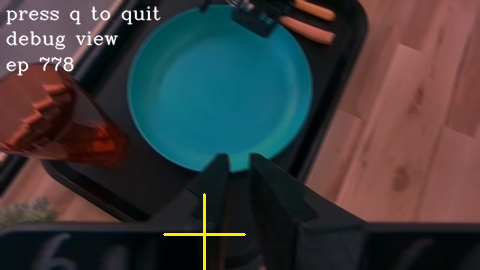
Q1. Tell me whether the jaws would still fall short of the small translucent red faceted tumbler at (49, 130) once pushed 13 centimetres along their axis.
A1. Yes

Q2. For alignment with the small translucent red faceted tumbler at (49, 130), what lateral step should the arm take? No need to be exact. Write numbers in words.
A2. Left: twenty centimetres

